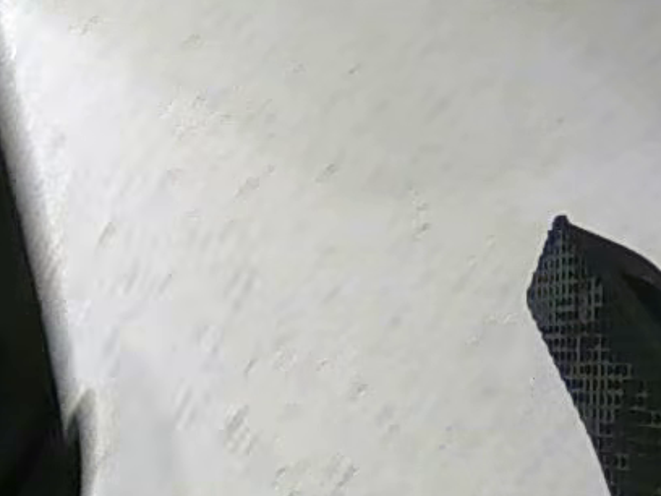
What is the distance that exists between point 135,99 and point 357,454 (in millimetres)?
132

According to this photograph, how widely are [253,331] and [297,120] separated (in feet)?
0.285

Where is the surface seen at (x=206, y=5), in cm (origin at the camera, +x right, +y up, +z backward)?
(-4.2, 8.2, -35.9)

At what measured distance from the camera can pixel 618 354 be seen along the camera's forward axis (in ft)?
0.348

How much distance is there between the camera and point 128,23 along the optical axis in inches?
13.49

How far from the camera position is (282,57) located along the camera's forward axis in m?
0.350

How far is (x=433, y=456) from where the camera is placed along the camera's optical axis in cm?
25.7

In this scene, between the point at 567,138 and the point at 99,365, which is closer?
the point at 99,365

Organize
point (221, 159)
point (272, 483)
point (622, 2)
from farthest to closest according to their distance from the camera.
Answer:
point (622, 2)
point (221, 159)
point (272, 483)

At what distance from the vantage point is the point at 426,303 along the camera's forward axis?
0.290 meters

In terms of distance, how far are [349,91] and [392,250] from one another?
6.8cm

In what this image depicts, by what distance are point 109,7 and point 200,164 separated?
0.077m

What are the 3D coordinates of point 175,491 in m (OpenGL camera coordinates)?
(-0.034, -0.054, -0.231)

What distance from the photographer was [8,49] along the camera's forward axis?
12.56 inches

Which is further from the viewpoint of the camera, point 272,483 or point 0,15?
point 0,15

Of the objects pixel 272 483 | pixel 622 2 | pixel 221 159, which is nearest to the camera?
pixel 272 483

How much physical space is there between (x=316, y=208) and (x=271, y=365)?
0.198 feet

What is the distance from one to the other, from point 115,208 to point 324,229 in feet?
0.192

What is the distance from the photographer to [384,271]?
11.62 inches

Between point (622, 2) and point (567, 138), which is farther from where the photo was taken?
point (622, 2)

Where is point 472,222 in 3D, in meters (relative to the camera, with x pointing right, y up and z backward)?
(0.038, 0.007, -0.317)

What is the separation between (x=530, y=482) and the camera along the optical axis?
25.9cm

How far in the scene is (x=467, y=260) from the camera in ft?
1.004
